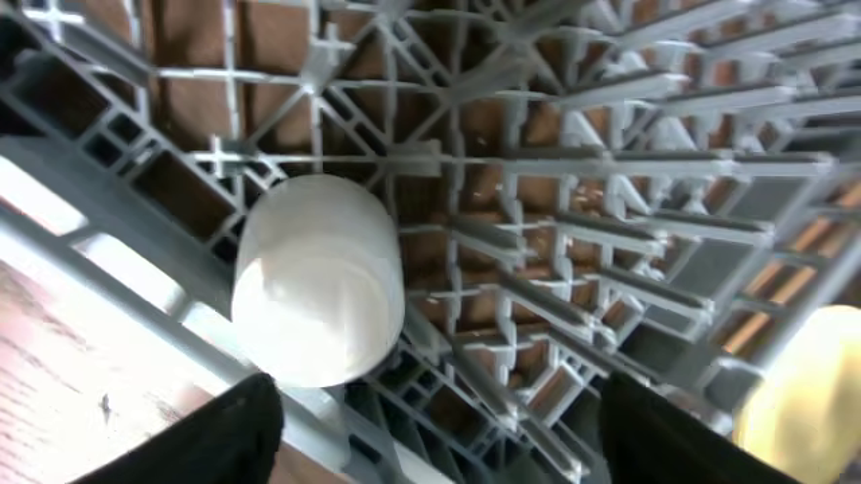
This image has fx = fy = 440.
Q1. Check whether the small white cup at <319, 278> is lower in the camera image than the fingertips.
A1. Nope.

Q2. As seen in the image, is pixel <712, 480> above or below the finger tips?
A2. Below.

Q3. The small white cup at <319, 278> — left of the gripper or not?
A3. Yep

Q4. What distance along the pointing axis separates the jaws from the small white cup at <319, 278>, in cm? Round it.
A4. 5cm.

